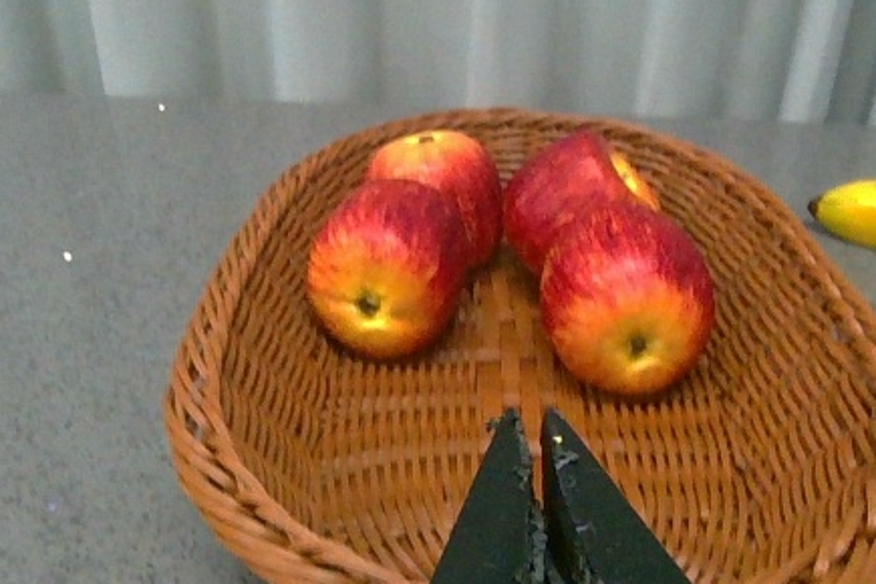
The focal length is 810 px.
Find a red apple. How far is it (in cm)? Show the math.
Location: (450, 162)
Edges: (397, 138), (501, 224)
Size in the image = √((501 - 397)² + (224 - 138)²) = 135 px
True size ≈ 6.3 cm
Depth = focal length × true size / size in the image = 810 × 6.3 / 135 = 37.8 cm
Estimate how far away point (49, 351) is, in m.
0.359
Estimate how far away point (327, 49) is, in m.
0.649
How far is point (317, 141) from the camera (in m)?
0.588
